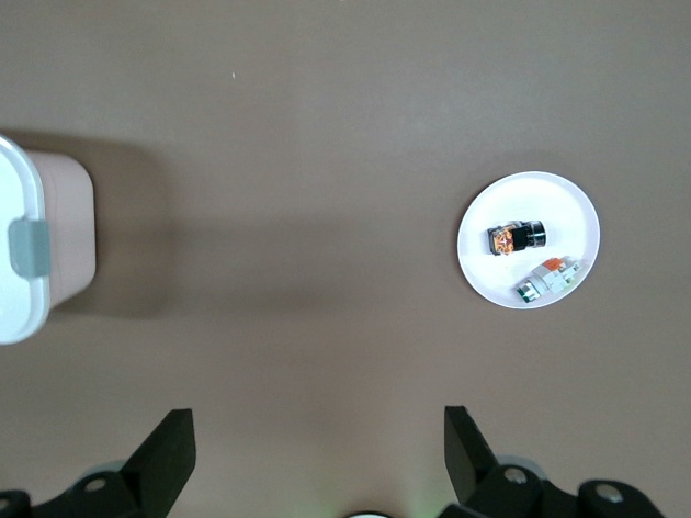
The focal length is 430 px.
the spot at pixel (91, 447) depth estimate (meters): 0.691
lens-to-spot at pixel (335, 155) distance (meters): 0.564
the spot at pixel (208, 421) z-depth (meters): 0.667
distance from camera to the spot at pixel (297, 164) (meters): 0.570
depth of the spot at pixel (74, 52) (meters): 0.555
